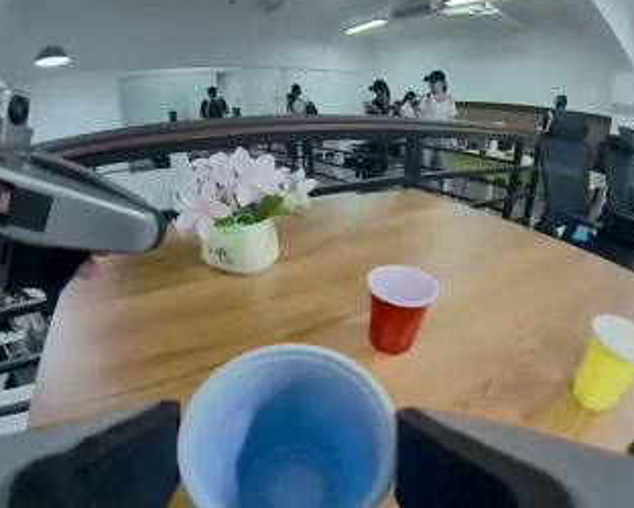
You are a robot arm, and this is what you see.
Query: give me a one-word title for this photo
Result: tabletop
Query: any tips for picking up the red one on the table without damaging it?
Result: grip the sides gently
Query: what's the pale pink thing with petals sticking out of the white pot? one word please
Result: flowers
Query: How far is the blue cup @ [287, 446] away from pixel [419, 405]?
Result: 0.20 m
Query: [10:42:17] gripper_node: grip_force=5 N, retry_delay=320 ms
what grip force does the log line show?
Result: the log shows a grip force of 5 N.
